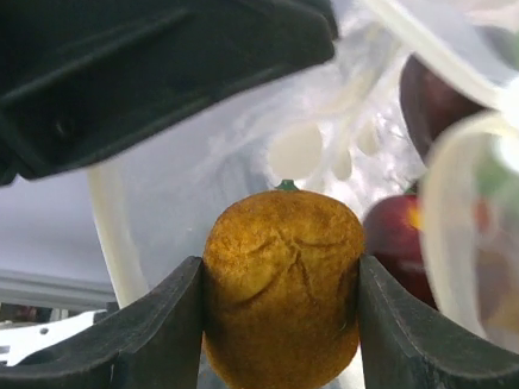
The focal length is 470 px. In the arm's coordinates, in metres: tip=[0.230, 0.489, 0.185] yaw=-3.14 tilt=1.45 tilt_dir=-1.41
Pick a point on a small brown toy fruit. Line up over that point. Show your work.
Small brown toy fruit: at (283, 250)
Where the gripper would land: (285, 266)
Error right in the picture ≈ 0.018 m
Error up in the picture ≈ -0.004 m
Picture right, in the arm's axes = (cos(yaw), sin(yaw)) = (cos(-3.14), sin(-3.14)) = (-1.000, -0.002)
Picture up, in the arm's axes = (-sin(yaw), cos(yaw)) = (0.002, -1.000)
Move = error right × picture right + error up × picture up = 0.018 × (-1.000, -0.002) + (-0.004) × (0.002, -1.000) = (-0.018, 0.004) m
Target = tip + move = (0.230, 0.489) + (-0.018, 0.004) = (0.212, 0.493) m
Length of the move = √((-0.018)² + 0.004²) = 0.018 m
Lined up before moving (within 0.02 m)? 0.018 < 0.02, so yes
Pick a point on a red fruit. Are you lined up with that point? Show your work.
Red fruit: at (392, 220)
Where the gripper would land: (285, 266)
Error right in the picture ≈ 0.010 m
Error up in the picture ≈ 0.025 m
Picture right, in the arm's axes = (cos(yaw), sin(yaw)) = (cos(-3.14), sin(-3.14)) = (-1.000, -0.002)
Picture up, in the arm's axes = (-sin(yaw), cos(yaw)) = (0.002, -1.000)
Move = error right × picture right + error up × picture up = 0.010 × (-1.000, -0.002) + 0.025 × (0.002, -1.000) = (-0.010, -0.025) m
Target = tip + move = (0.230, 0.489) + (-0.010, -0.025) = (0.220, 0.464) m
Length of the move = √((-0.010)² + (-0.025)²) = 0.027 m
Lined up (within 0.02 m)? 0.027 ≥ 0.02, so no
